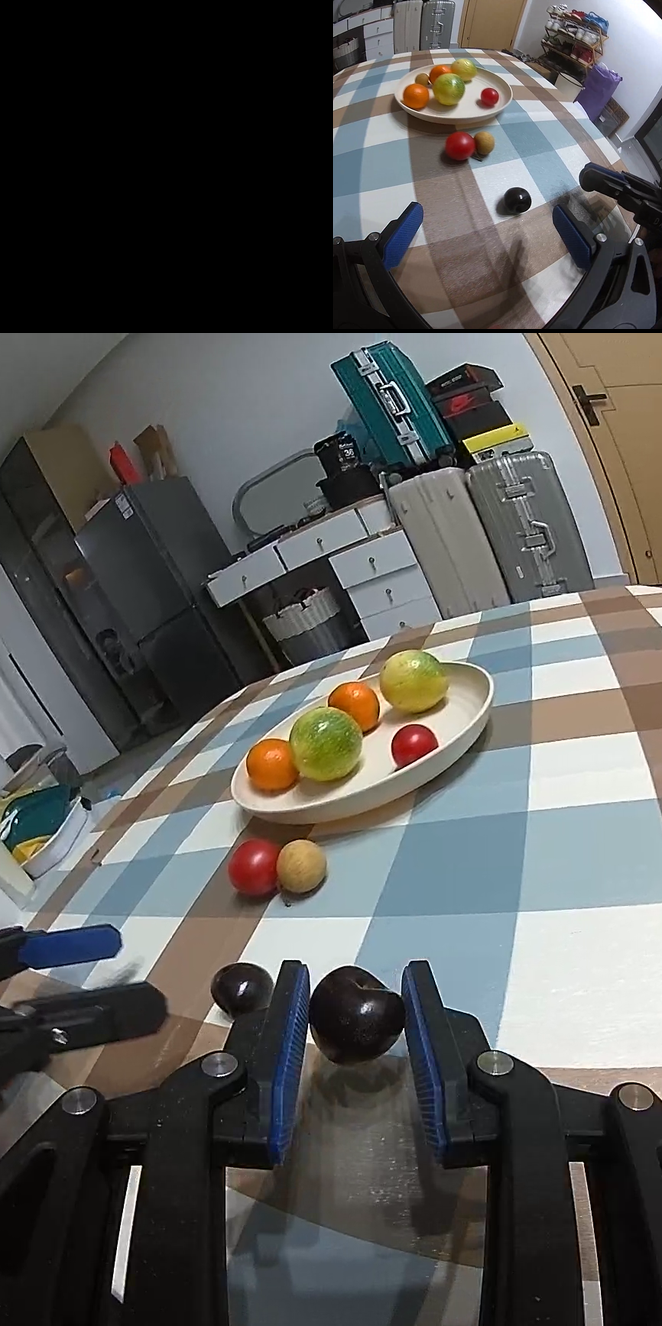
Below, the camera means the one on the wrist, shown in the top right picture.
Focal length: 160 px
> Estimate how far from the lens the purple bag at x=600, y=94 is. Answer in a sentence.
The purple bag at x=600, y=94 sits 1018 mm from the camera.
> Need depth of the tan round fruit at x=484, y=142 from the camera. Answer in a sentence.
Along the camera's viewing axis, the tan round fruit at x=484, y=142 is 169 mm out.
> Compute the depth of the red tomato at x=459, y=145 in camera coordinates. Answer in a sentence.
Along the camera's viewing axis, the red tomato at x=459, y=145 is 153 mm out.
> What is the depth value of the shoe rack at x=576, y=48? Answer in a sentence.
Looking through the camera, the shoe rack at x=576, y=48 is about 1032 mm away.
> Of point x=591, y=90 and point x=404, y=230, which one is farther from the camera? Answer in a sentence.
Between point x=404, y=230 and point x=591, y=90, the more distant from the lens is point x=591, y=90.
